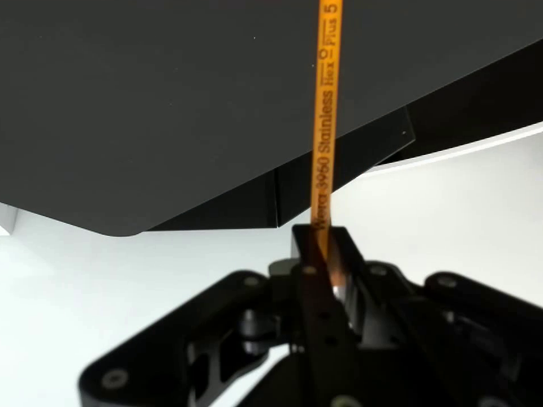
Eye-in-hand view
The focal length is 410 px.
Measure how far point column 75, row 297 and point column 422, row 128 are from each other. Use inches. 38.1 in.
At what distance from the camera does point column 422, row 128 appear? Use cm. 106.9 cm.
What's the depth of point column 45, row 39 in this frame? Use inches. 15.4 in.
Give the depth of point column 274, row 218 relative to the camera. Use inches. 43.4 in.
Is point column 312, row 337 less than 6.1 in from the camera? Yes.
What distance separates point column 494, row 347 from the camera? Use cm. 11.1 cm.
